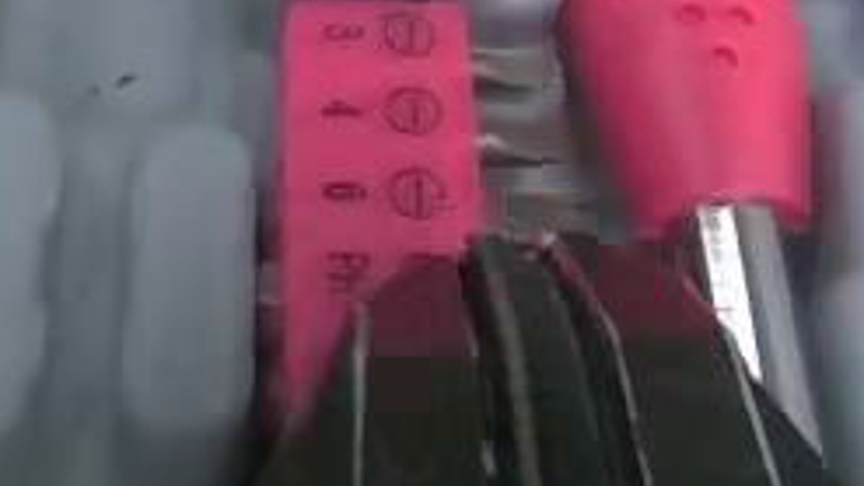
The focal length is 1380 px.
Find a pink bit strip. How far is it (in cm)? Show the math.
Pixel: (355, 82)
Endpoints: (274, 204), (480, 204)
Apparent size = 480 − 274 = 206 px
True size ≈ 1.6 cm
Depth = focal length × true size / apparent size = 1380 × 1.6 / 206 = 10.7 cm
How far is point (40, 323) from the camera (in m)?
0.10
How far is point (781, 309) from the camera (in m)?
0.11
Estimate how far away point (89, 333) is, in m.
0.10
